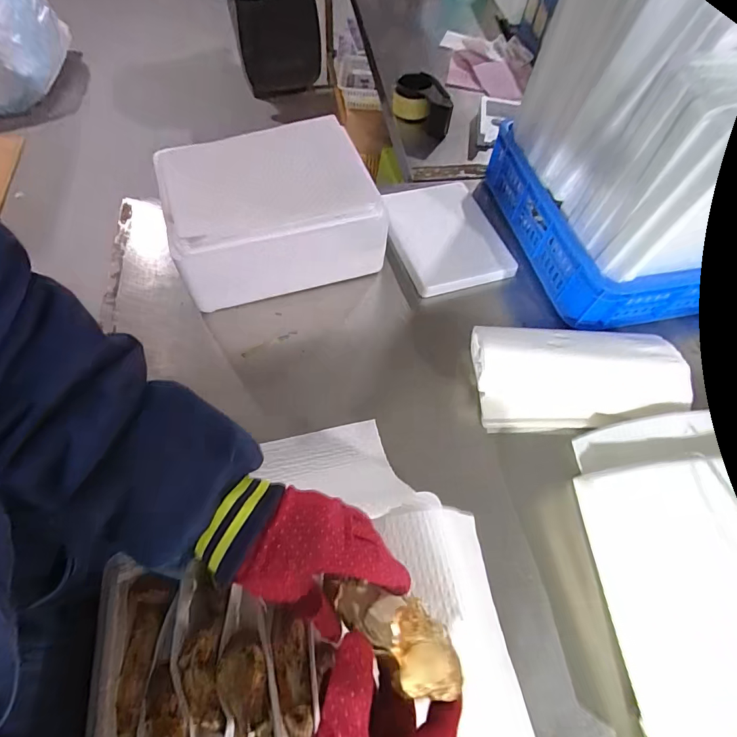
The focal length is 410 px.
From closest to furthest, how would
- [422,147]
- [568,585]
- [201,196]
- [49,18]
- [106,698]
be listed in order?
[106,698], [568,585], [201,196], [422,147], [49,18]

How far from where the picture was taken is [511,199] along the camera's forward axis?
2.523 feet

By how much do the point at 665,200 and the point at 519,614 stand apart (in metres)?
0.49

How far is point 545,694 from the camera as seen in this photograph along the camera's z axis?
41.0 cm

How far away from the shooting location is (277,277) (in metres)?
0.59

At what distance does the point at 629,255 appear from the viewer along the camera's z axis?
20.97 inches

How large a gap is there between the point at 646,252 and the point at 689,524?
0.32 m

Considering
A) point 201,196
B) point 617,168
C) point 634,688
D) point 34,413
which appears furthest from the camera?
point 201,196

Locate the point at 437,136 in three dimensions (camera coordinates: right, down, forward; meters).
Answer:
(0.158, -0.530, 0.936)

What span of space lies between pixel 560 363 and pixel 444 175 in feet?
1.65

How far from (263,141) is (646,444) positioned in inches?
26.93

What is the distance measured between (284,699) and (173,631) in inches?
4.09

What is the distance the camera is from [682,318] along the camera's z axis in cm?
66.3

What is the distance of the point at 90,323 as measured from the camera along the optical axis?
0.955 ft

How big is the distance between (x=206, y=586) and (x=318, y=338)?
369mm

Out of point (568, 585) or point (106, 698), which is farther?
point (568, 585)

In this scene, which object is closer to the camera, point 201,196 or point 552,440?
point 552,440

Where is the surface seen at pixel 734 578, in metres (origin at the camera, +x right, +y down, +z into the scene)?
(0.369, 0.212, 0.413)

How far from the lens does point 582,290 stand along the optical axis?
1.966 feet

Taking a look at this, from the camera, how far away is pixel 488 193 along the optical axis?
2.634 feet

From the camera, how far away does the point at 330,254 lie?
1.912 ft

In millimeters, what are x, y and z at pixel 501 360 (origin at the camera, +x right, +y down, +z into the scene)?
(177, -10, 546)
